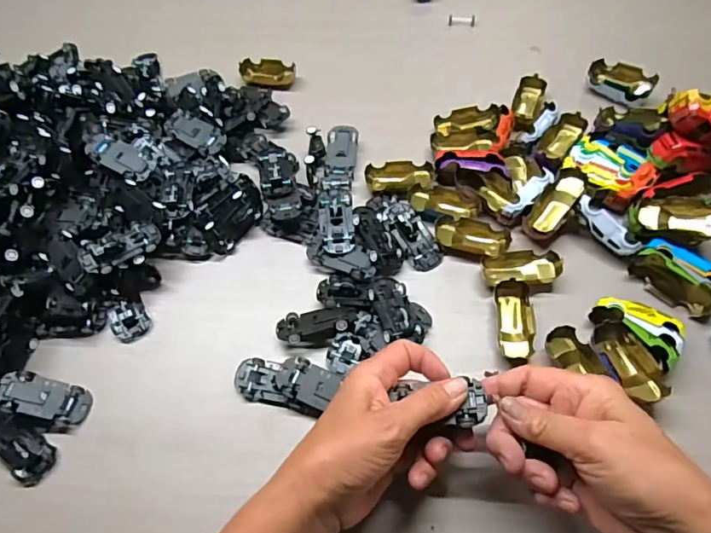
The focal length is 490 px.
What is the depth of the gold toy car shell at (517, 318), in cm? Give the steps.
Opposite edges: (512, 279), (519, 365)
Physical size ≈ 6.8 cm
Size in the image = √((519 - 512)² + (365 - 279)²) = 86 px
Distance = focal length · physical size / size in the image = 490 · 6.8 / 86 = 38.7 cm
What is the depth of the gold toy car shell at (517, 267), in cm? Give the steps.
Opposite edges: (482, 270), (563, 267)
Physical size ≈ 6.8 cm
Size in the image = √((563 - 482)² + (270 - 267)²) = 81 px
Distance = focal length · physical size / size in the image = 490 · 6.8 / 81 = 41.1 cm
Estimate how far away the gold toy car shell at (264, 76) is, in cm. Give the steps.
Opposite edges: (238, 70), (296, 74)
Physical size ≈ 6.5 cm
Size in the image = √((296 - 238)² + (74 - 70)²) = 58 px
Distance = focal length · physical size / size in the image = 490 · 6.5 / 58 = 54.9 cm
